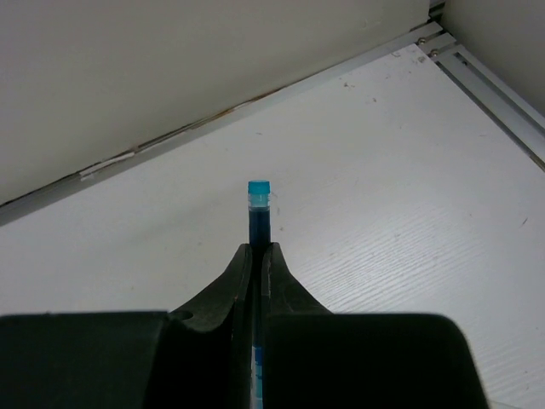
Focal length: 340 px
Q1. Any blue pen in view?
A1. Yes

Q2. From where this photo was taken, how far away is the spot at pixel [55, 63] in cm? Digits only.
A2. 35.1

Q3. The spot at pixel [476, 242] closer than 13 cm to the lens?
A3. No

